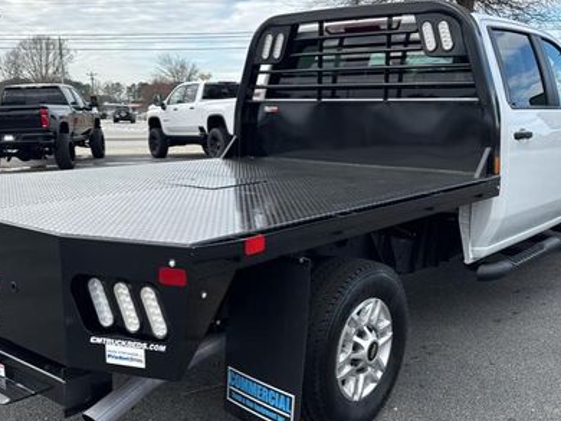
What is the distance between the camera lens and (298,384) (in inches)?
107

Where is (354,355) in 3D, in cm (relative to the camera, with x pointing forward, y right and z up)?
(318, 34, -68)

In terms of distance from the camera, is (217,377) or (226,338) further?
(217,377)

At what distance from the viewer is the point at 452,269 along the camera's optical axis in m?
6.43

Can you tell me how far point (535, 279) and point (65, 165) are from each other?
1066 centimetres

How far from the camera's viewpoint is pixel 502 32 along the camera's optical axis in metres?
4.79

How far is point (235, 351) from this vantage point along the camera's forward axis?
287cm

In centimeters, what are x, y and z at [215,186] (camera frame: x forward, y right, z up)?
(385, -36, 13)

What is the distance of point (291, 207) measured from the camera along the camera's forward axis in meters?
3.01

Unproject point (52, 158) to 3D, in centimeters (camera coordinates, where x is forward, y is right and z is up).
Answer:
(1859, -611, 138)

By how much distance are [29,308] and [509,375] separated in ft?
9.02

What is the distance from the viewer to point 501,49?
470 cm

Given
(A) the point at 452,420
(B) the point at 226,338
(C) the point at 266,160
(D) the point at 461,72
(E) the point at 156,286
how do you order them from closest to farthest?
(E) the point at 156,286 → (B) the point at 226,338 → (A) the point at 452,420 → (D) the point at 461,72 → (C) the point at 266,160

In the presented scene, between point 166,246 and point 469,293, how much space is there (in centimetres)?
394

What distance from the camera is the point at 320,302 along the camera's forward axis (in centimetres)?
295

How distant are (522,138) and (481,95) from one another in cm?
52

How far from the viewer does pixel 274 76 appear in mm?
5513

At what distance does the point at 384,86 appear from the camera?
15.7 ft

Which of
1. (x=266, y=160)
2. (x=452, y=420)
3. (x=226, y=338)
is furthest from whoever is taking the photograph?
(x=266, y=160)

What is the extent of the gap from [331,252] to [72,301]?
127 cm

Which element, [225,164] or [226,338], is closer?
[226,338]

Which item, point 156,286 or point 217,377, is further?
point 217,377

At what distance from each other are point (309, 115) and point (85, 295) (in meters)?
3.08
